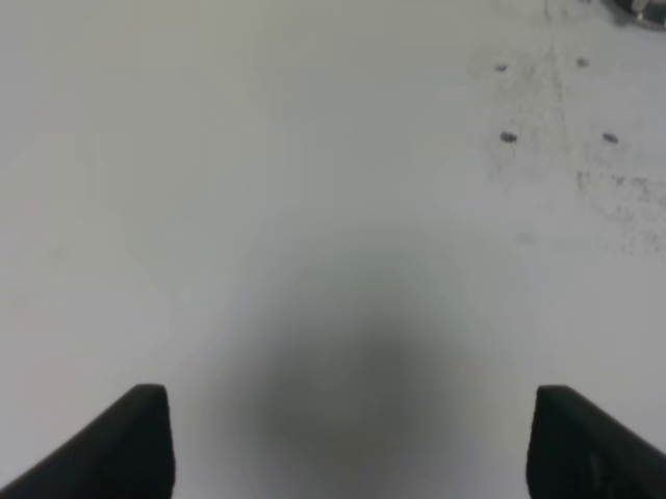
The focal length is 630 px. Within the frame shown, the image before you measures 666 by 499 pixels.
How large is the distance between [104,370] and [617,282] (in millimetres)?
295

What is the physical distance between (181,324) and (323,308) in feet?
0.26

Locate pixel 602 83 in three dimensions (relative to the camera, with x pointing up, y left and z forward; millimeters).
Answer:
(122, -189, 456)

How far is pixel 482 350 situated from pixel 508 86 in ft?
0.66

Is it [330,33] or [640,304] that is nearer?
[640,304]

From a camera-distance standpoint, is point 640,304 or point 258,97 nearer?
point 640,304

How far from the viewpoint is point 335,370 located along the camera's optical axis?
341 millimetres

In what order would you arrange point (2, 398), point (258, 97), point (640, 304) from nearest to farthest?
1. point (2, 398)
2. point (640, 304)
3. point (258, 97)

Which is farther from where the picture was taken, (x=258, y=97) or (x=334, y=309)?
(x=258, y=97)

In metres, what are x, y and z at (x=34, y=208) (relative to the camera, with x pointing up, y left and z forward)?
(0.027, 0.180, 0.378)

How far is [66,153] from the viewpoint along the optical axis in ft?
1.30

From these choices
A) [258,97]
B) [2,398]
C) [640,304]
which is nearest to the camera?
[2,398]

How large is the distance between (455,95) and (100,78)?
0.24 meters

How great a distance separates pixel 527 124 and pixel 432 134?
6.7 cm

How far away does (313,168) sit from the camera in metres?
0.40

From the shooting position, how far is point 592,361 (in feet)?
1.16

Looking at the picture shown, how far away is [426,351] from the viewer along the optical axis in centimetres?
34.9

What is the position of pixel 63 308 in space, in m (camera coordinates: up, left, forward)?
(-0.030, 0.151, 0.349)

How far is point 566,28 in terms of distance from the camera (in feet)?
1.58

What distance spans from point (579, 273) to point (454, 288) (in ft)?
0.25

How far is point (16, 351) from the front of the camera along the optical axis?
33.6 cm

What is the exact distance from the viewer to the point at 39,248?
365mm

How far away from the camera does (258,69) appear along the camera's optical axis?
441 mm
